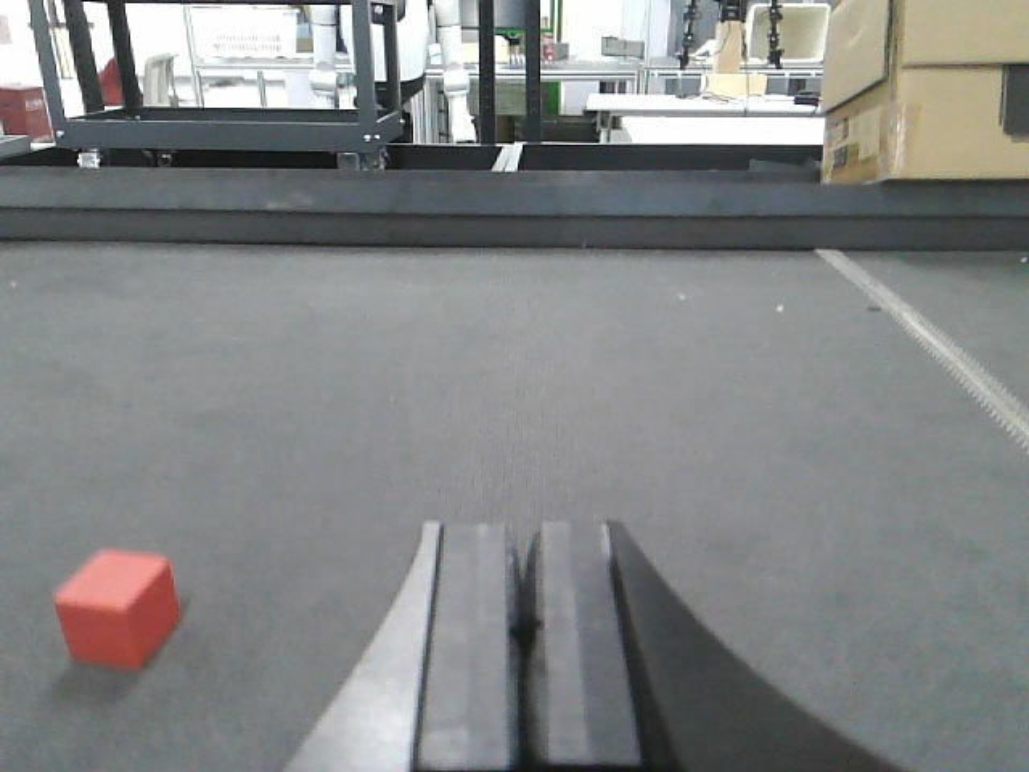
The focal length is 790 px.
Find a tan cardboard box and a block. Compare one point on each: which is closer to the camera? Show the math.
Tan cardboard box: at (923, 95), depth ≈ 85.2 cm
Block: at (119, 611), depth ≈ 34.0 cm
Comparison: 34.0 < 85.2
Closer: block
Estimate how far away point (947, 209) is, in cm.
90.3
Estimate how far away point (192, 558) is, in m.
0.423
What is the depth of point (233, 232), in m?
0.968
